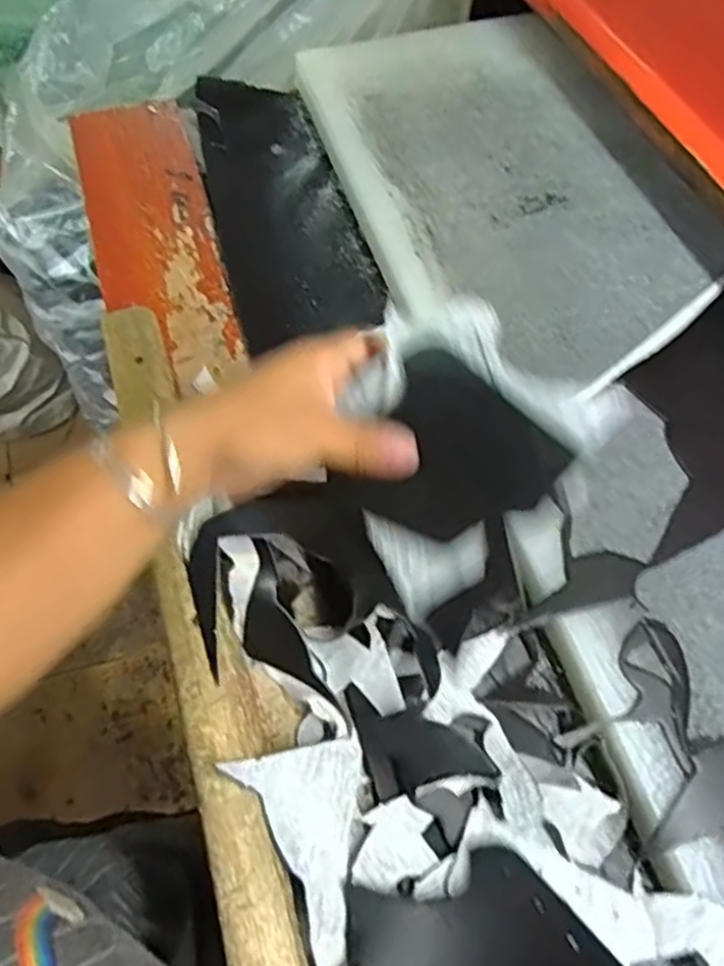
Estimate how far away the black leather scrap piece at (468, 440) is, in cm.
34.6
